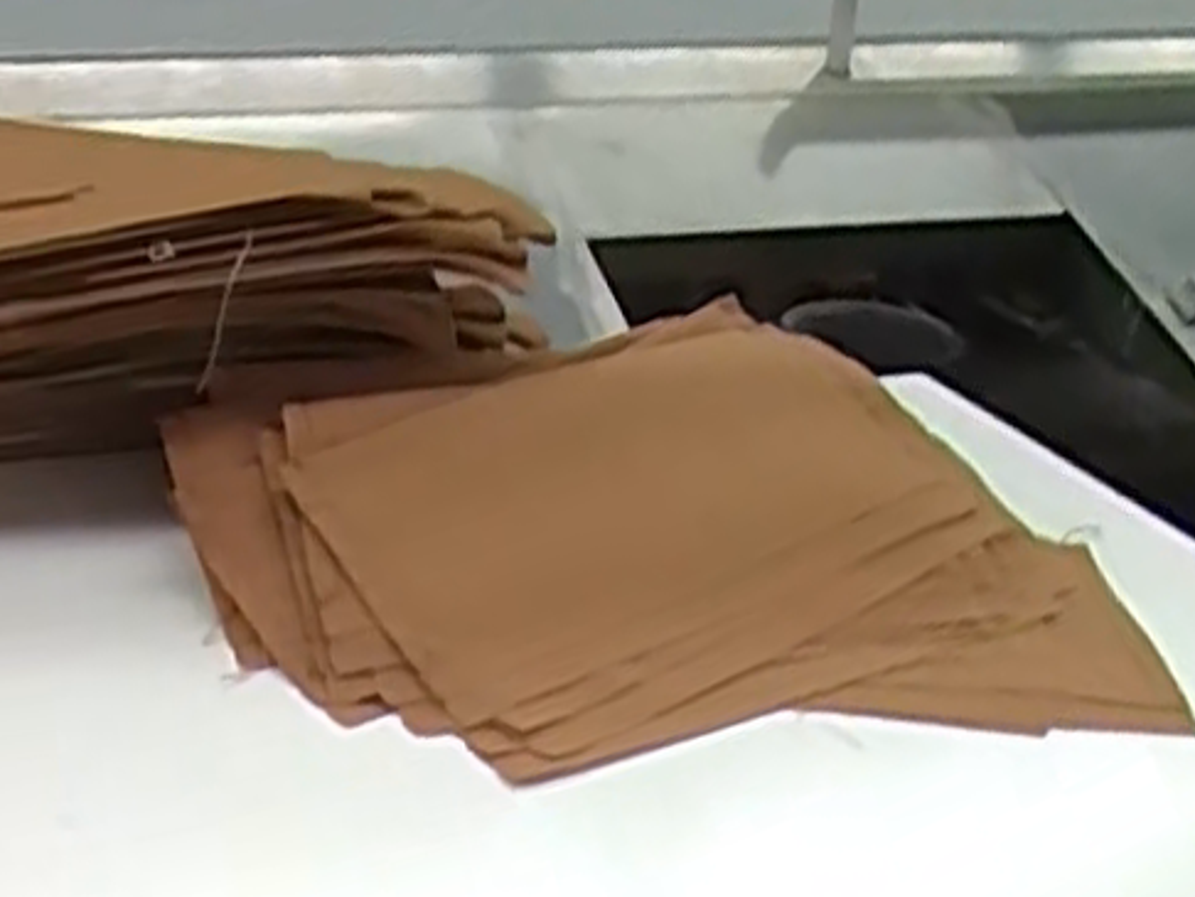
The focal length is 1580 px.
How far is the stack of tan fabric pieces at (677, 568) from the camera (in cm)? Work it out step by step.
Opposite edges: (212, 607), (1083, 549)
Physical span ~ 27.9 cm
Span in pixels = sqrt((1083 - 212)**2 + (607 - 549)**2) = 873 px
Distance = focal length * physical span / span in pixels = 1580 * 27.9 / 873 = 50.5 cm
